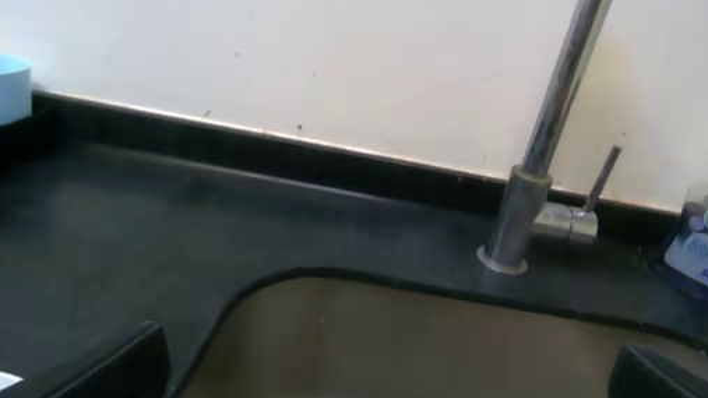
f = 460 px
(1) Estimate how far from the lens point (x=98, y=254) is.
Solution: About 36.4 centimetres
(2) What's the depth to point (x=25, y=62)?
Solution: About 50.8 centimetres
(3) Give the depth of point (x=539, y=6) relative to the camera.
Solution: About 43.1 centimetres
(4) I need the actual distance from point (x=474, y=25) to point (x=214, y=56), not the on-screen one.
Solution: About 26.8 centimetres
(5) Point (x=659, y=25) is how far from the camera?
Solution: About 42.7 centimetres
